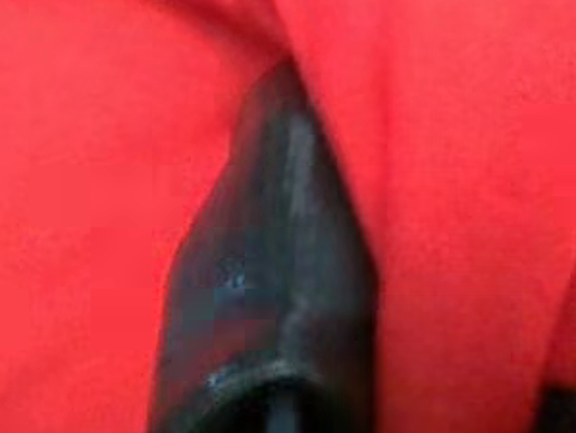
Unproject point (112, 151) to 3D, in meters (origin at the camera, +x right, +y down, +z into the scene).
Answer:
(-0.022, -0.008, 0.098)

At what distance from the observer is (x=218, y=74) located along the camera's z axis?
9.6cm

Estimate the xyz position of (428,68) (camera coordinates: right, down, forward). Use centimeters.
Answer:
(1.0, -1.1, 5.7)

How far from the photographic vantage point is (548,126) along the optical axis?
5.5 centimetres

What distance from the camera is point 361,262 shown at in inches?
2.26

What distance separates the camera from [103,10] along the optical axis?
0.103m

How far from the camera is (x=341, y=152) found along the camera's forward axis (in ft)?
0.194

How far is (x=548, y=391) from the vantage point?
59 mm

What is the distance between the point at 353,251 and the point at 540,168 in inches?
0.57

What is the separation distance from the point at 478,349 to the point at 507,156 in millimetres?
14

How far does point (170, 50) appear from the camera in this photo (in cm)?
9.9

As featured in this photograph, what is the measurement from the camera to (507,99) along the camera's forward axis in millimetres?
55

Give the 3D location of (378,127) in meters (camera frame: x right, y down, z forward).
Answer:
(0.007, -0.007, 0.058)

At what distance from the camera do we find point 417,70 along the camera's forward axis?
0.057 meters
